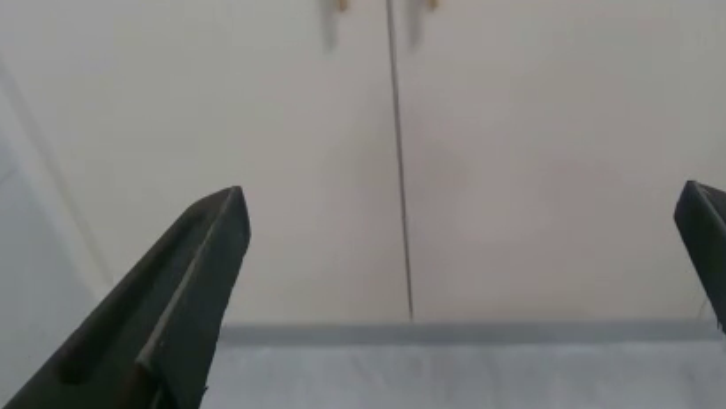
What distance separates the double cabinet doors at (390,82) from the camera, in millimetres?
619 mm

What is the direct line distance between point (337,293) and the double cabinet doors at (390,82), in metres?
0.341 m

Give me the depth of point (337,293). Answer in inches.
32.8 in

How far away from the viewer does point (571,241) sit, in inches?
29.0 in

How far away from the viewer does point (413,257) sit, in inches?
30.6 in

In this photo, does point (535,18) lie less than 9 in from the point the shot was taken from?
No

